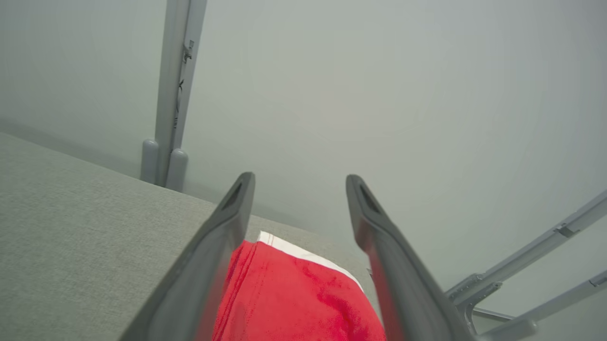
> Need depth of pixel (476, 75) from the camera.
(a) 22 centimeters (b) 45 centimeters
b
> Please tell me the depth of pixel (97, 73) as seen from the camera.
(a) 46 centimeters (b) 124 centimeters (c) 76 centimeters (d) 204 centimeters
a
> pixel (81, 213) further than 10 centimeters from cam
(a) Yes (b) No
a
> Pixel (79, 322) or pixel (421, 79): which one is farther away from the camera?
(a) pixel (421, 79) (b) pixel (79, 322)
a
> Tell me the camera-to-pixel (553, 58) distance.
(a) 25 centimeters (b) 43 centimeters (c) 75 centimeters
b
